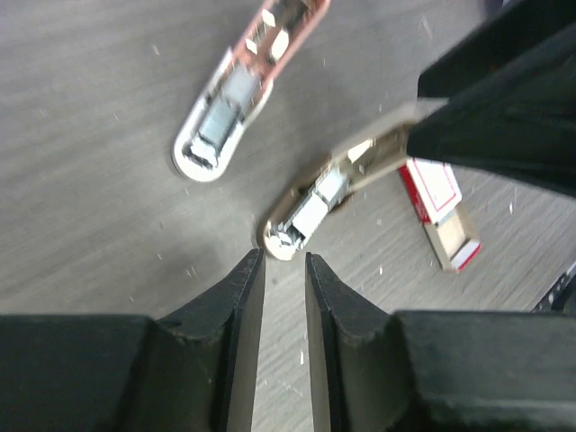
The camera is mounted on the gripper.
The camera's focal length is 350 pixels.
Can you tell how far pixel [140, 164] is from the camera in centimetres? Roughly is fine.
17 cm

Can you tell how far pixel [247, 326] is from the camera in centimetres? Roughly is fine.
9 cm

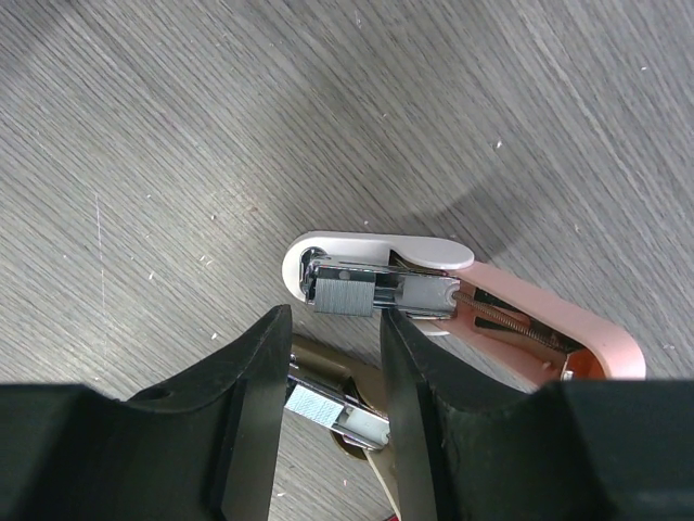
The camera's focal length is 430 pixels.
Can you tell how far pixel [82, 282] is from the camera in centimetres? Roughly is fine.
17 cm

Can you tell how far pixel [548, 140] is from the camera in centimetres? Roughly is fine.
15 cm

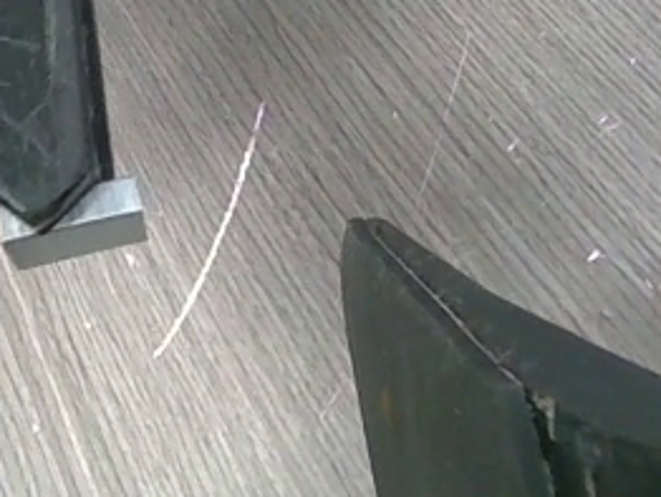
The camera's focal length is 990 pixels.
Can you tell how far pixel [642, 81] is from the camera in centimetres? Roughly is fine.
26 cm

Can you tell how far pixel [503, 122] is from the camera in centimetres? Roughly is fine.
27 cm

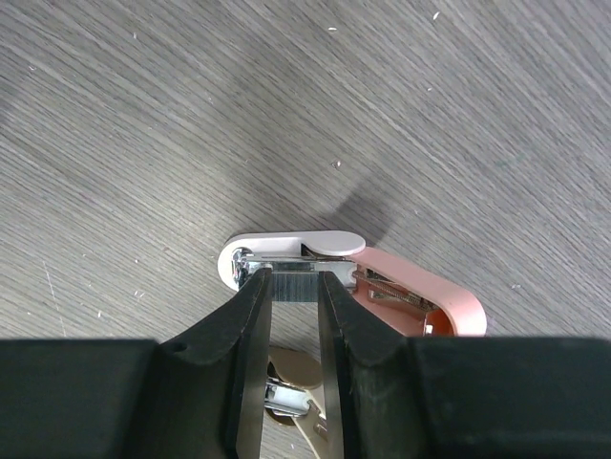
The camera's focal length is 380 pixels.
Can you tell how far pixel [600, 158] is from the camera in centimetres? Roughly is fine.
18 cm

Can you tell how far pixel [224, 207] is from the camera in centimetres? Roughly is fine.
17 cm

